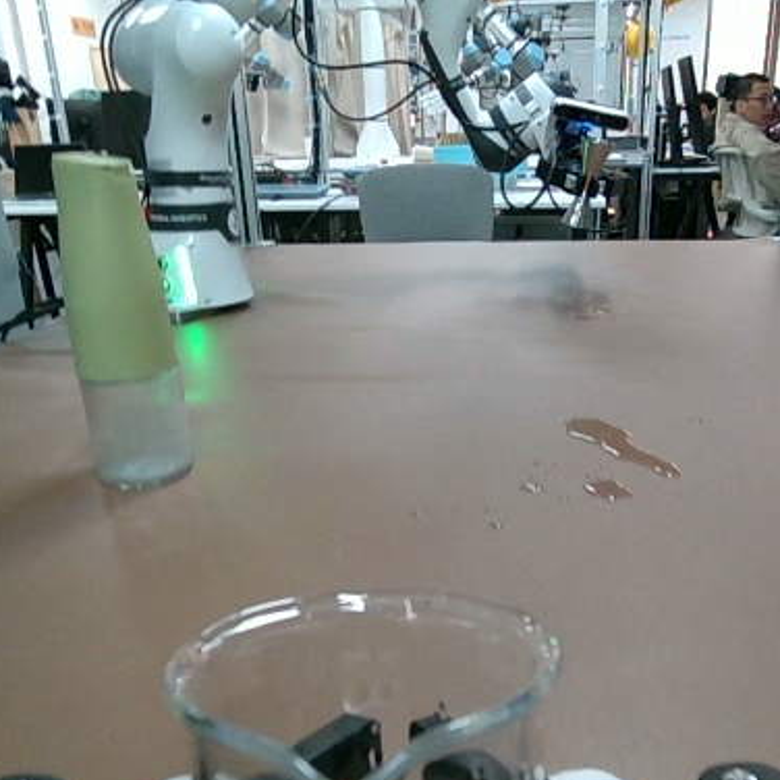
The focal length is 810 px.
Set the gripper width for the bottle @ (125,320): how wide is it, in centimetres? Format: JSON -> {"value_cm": 6.9}
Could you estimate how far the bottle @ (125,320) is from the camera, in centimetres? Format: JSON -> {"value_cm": 55.6}
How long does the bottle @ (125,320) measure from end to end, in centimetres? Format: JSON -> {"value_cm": 23.8}
